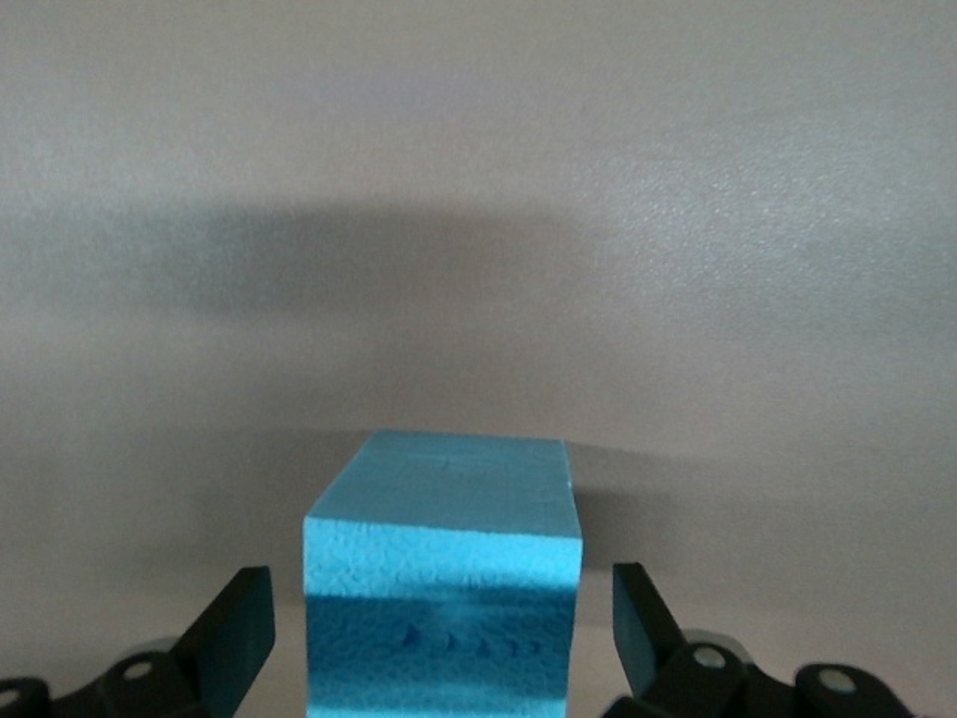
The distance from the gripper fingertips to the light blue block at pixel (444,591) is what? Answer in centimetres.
Around 4.2 centimetres, I'd say.
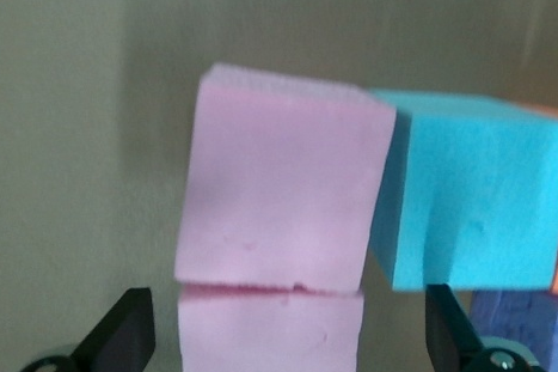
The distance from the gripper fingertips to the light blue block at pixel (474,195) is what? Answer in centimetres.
Around 7.2 centimetres, I'd say.
